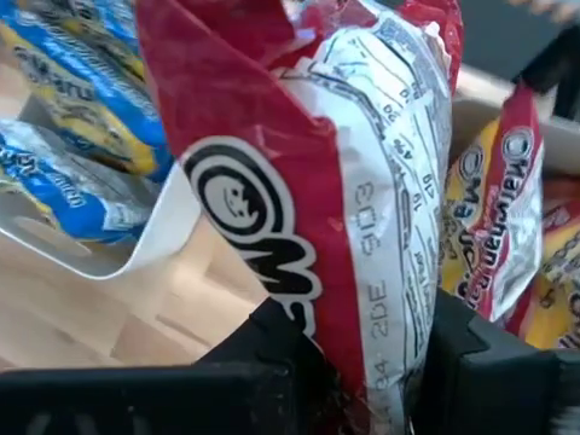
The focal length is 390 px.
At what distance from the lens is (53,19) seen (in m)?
0.23

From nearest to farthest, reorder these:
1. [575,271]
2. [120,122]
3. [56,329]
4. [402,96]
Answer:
[402,96], [575,271], [120,122], [56,329]

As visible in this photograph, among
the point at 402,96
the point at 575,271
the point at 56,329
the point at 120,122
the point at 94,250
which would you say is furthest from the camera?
the point at 56,329

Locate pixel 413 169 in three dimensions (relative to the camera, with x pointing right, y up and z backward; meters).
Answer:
(0.019, 0.007, -0.060)

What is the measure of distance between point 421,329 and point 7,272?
376mm

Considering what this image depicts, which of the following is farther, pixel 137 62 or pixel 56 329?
pixel 56 329

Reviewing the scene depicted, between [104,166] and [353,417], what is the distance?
9.04 inches

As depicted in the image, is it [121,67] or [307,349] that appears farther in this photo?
[121,67]

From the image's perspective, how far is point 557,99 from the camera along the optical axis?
256mm

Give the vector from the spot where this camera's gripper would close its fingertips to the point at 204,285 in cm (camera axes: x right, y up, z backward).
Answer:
(-8.4, -3.5, -20.5)

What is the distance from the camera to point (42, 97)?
0.819 feet

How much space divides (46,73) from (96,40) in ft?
0.12

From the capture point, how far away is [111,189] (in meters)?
0.24

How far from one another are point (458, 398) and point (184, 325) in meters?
0.28

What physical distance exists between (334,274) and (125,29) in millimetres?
210

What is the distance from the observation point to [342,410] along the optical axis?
7.4 cm

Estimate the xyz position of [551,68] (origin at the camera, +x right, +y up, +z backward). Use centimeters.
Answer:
(18.9, 10.8, -27.0)

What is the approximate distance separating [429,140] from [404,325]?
0.03 metres

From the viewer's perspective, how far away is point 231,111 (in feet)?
0.17

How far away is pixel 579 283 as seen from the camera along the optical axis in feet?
0.59

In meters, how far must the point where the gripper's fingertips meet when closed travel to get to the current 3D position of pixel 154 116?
0.15

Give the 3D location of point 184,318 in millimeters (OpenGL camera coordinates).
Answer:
(-83, -80, -315)

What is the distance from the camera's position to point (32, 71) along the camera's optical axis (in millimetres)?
239

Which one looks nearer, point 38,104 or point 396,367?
point 396,367

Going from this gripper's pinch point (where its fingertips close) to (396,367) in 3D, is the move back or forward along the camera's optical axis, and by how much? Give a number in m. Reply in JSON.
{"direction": "back", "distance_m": 0.044}

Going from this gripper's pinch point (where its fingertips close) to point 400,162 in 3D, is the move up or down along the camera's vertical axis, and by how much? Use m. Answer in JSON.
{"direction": "up", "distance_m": 0.027}

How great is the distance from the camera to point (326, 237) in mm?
55
